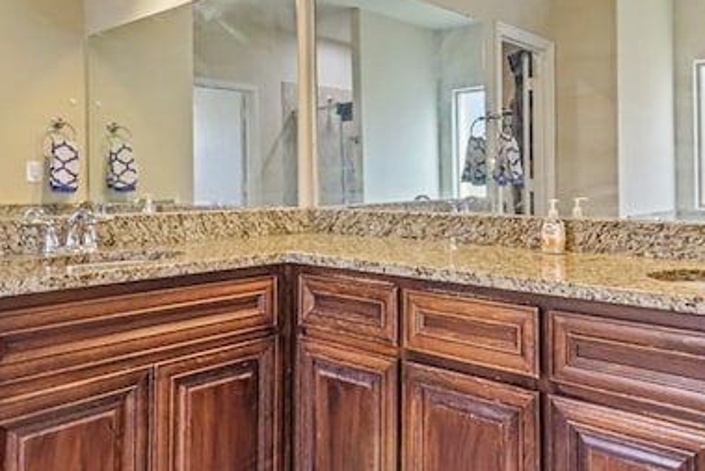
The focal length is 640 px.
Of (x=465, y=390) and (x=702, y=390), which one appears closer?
(x=702, y=390)

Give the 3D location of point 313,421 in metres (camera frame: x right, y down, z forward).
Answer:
(-0.11, 0.57, 2.02)

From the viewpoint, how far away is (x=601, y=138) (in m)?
1.92

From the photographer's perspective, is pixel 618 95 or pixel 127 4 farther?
pixel 127 4

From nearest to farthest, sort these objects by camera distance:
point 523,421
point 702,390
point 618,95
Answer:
point 702,390 → point 523,421 → point 618,95

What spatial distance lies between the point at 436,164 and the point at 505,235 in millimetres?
421

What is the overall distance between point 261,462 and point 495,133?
1324 mm

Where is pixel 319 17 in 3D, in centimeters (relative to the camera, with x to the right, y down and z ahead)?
(-14, -96, 279)

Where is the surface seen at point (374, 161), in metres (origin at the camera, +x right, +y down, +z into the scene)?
(0.10, -0.31, 2.63)

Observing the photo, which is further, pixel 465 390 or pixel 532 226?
pixel 532 226

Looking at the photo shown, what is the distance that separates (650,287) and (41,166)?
73.0 inches

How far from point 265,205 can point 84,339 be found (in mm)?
1192

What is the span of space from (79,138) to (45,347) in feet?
2.91

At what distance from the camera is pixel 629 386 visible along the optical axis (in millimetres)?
1294

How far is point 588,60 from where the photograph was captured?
197 cm

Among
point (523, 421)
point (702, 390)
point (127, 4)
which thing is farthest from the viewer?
point (127, 4)

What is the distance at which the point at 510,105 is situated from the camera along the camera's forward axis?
2.17 metres

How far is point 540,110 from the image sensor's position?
2.09 m

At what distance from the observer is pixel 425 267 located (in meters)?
1.66

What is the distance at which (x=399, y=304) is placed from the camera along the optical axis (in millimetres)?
1749

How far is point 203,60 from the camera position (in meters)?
2.60

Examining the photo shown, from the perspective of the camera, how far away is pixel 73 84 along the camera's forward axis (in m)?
2.23

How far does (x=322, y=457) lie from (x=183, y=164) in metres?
1.21
